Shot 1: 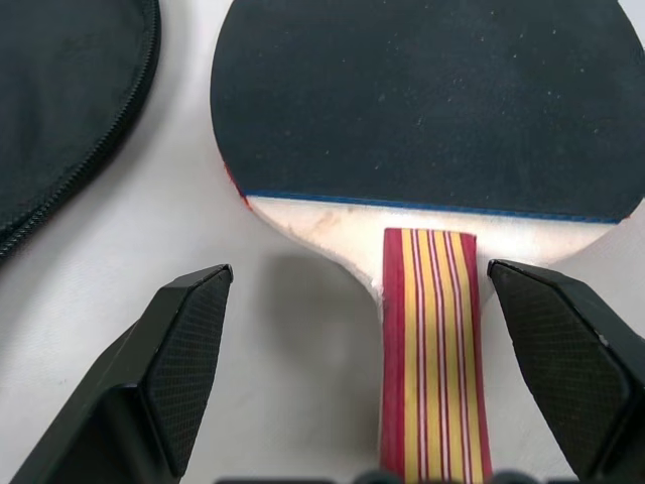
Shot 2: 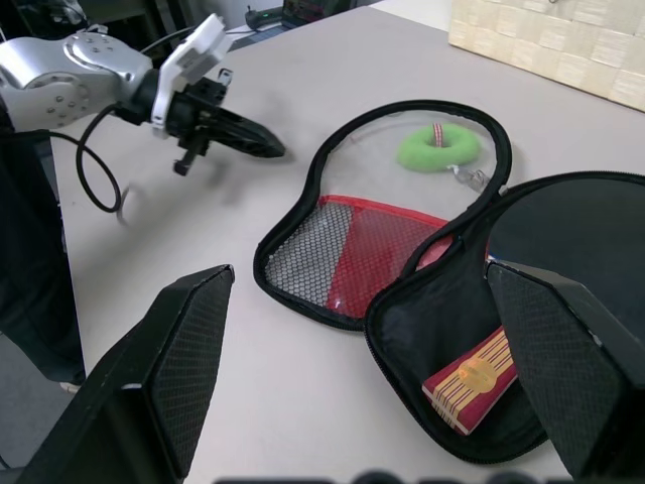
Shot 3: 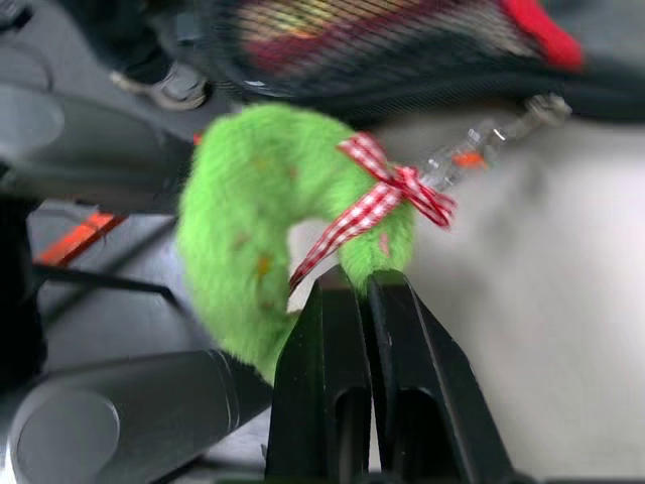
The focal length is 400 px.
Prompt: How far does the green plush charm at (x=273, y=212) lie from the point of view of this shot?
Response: About 9.8 cm.

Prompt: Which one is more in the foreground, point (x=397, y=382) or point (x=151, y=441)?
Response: Point (x=397, y=382).

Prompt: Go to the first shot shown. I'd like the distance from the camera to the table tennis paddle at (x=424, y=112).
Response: About 13.0 cm.

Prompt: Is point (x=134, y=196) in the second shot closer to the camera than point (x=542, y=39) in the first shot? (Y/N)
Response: N.

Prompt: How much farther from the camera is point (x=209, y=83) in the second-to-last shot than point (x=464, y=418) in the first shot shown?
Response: 28.0 cm.

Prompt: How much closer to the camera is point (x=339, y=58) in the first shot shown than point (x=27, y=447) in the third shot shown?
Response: 8.1 cm.

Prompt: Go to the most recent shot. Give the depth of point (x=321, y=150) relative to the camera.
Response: About 9.6 cm.

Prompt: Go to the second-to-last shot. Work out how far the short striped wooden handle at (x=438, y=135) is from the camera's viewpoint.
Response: About 38.1 cm.

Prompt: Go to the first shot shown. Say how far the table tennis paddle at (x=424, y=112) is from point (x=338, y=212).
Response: About 4.5 cm.

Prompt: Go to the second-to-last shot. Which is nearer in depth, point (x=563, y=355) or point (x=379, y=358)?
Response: Point (x=563, y=355).

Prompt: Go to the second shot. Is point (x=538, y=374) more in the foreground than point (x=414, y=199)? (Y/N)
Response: Y.

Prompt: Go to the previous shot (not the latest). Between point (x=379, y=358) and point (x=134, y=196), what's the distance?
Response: About 29.4 cm.

